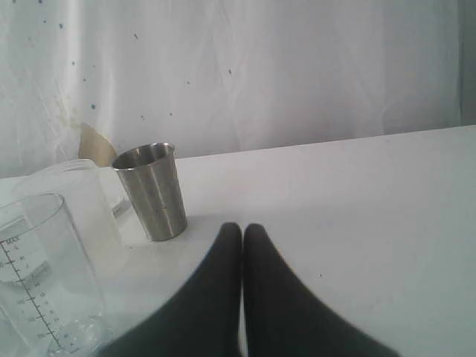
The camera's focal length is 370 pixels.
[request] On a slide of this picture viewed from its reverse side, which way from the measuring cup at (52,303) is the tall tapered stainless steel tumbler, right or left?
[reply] left
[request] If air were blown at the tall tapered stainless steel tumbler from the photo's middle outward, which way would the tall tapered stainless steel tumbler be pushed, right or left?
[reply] left
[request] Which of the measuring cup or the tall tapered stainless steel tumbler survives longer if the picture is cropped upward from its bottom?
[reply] the tall tapered stainless steel tumbler
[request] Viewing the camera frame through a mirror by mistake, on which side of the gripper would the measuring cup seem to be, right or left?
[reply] right
